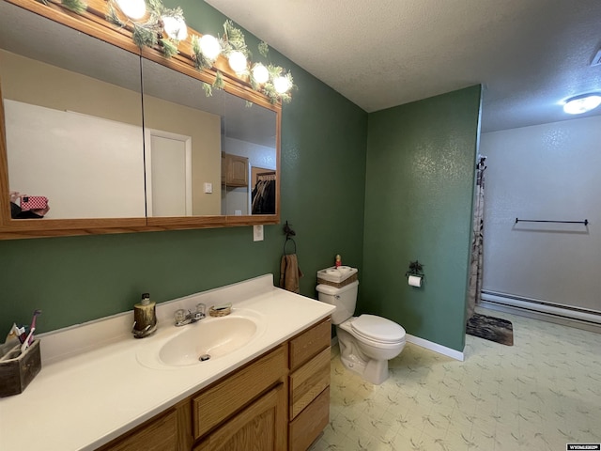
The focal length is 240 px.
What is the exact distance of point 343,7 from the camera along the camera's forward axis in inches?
50.3

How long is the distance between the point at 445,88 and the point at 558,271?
106 inches

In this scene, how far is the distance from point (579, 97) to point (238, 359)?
345 centimetres

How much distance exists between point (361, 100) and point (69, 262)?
248 centimetres

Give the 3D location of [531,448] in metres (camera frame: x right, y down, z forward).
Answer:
(1.33, 1.29, 1.39)

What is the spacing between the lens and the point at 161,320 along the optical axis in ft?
3.78

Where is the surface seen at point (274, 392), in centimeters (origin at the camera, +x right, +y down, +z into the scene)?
(-11, 73, 106)

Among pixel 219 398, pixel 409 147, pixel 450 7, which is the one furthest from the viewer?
pixel 409 147

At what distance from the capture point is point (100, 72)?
93cm

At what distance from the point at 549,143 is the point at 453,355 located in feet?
9.29

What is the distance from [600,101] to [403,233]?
6.61 ft

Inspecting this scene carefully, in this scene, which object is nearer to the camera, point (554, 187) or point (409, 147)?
point (409, 147)

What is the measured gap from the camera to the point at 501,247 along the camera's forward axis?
3.31m

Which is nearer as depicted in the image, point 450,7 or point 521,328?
point 450,7

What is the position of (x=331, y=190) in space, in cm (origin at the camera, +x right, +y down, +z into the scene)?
(29, -32, 222)

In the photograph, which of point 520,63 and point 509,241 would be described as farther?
point 509,241

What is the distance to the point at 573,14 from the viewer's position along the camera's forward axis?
127 centimetres

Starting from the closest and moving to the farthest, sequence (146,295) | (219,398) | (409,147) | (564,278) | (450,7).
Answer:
(219,398)
(146,295)
(450,7)
(409,147)
(564,278)

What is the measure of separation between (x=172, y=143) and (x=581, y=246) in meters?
4.25

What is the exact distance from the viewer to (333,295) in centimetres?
195

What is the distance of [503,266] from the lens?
10.8 ft

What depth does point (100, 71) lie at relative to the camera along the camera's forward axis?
93 cm

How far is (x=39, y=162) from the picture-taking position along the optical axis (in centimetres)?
82
